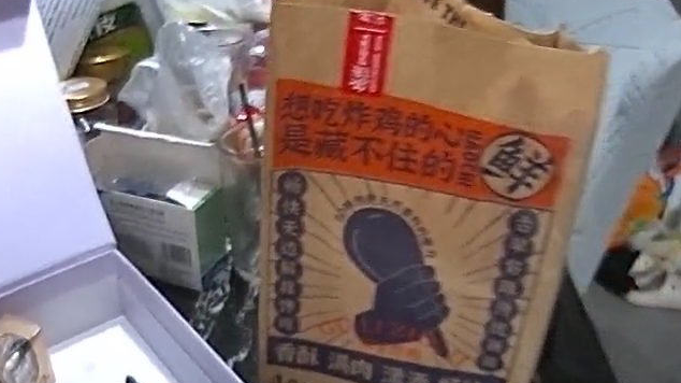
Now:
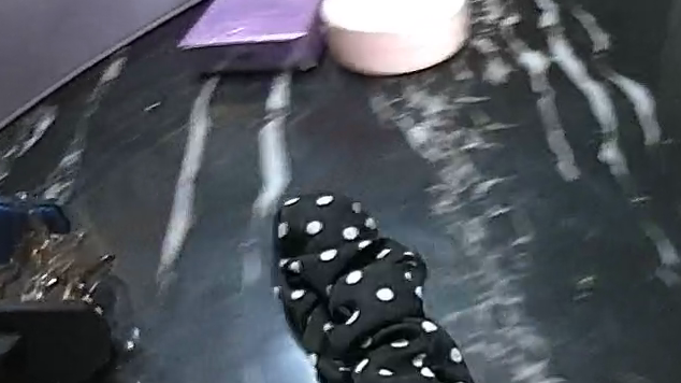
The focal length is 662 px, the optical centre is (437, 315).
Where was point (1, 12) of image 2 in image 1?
out of view
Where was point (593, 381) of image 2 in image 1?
out of view
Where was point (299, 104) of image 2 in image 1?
out of view
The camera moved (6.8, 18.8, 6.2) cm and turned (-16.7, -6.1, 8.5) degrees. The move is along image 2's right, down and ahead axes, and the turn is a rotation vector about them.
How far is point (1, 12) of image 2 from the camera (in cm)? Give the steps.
In image 1: out of view, so can't triangulate
Depth by eye ≈ 20.8 cm
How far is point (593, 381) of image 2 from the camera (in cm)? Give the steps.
In image 1: out of view, so can't triangulate
Depth by eye ≈ 14.7 cm
